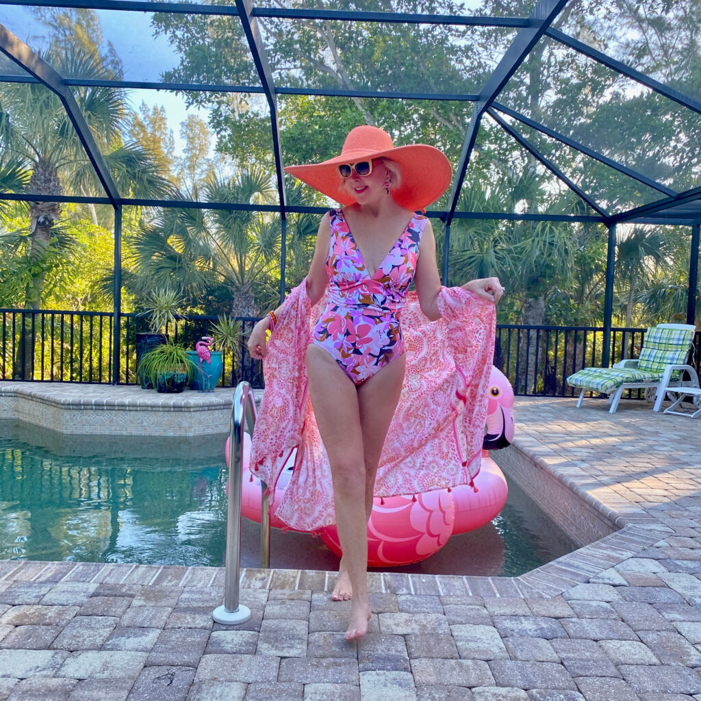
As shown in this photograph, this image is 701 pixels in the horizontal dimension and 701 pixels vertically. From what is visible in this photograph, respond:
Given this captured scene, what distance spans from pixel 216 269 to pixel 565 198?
231 inches

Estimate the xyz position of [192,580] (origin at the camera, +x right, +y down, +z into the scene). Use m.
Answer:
(-0.56, 0.81, 2.36)

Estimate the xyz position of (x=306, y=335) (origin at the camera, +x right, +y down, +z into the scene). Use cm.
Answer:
(-16, -5, 248)

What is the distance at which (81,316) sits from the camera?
834 centimetres

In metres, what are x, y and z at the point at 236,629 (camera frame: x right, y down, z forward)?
(-0.34, 0.84, 2.01)

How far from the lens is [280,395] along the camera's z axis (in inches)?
97.0

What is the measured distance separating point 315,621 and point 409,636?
0.96ft

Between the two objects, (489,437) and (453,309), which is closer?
(453,309)

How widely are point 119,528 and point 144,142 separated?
669 cm

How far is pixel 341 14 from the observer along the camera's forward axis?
5355mm

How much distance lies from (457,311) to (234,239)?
8.90m

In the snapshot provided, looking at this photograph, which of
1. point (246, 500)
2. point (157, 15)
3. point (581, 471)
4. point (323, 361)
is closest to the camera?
point (323, 361)

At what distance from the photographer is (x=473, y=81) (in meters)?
6.32

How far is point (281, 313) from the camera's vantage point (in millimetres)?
2428

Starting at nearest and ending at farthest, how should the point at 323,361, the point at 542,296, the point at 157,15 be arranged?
the point at 323,361 → the point at 157,15 → the point at 542,296

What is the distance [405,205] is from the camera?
2.38 meters

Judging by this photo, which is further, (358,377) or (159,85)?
(159,85)

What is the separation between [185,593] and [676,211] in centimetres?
698

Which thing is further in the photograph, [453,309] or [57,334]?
[57,334]

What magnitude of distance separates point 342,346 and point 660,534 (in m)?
1.87

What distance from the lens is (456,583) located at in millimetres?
2418

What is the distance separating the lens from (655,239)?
10633 millimetres

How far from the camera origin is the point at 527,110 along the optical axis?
6.66 meters
